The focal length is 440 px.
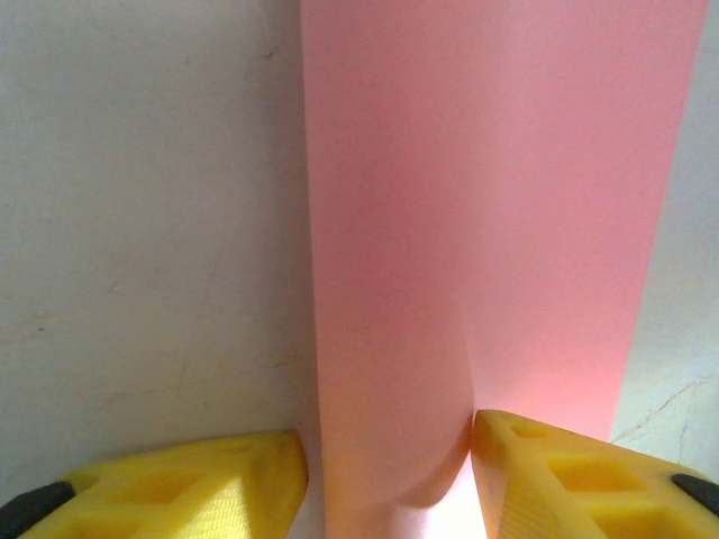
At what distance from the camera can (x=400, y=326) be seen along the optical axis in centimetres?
8.0

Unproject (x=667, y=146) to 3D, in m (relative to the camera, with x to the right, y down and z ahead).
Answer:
(0.068, -0.027, 0.097)

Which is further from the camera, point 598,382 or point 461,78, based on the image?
point 598,382

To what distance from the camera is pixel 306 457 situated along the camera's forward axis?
8.8 cm

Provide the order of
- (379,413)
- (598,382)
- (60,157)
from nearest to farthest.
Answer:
1. (60,157)
2. (379,413)
3. (598,382)

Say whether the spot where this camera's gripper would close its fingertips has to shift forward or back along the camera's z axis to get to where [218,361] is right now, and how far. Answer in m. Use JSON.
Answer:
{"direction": "back", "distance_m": 0.017}

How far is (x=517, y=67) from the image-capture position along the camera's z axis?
7.5cm

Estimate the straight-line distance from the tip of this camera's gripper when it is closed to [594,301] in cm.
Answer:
6.1

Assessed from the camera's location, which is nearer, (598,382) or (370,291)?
(370,291)

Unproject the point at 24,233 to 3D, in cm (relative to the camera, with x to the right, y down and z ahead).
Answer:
(-4.6, -0.5, 6.0)

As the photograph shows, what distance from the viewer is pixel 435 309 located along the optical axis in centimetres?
8.2

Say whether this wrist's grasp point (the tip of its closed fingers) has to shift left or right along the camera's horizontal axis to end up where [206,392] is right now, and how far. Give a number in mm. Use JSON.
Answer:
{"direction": "left", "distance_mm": 29}

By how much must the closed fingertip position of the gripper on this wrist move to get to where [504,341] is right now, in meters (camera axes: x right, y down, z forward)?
(0.029, -0.019, 0.000)

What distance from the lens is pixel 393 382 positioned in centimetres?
8.3

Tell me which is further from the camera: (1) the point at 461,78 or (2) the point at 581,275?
(2) the point at 581,275

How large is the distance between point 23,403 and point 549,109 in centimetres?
10.1

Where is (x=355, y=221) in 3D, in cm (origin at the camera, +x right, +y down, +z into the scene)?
(-0.1, -0.8, 7.2)

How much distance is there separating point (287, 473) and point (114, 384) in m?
0.03

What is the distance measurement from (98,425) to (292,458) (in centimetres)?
3.4

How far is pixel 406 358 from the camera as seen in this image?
8.3 centimetres

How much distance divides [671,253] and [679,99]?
0.04 m

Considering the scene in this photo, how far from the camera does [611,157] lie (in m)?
0.09

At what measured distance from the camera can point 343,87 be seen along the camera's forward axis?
6.5 centimetres

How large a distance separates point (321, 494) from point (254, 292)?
49 millimetres

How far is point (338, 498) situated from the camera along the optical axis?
9.0 centimetres

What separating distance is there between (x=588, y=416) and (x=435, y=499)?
0.05 meters

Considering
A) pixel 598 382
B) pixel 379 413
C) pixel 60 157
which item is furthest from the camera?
pixel 598 382
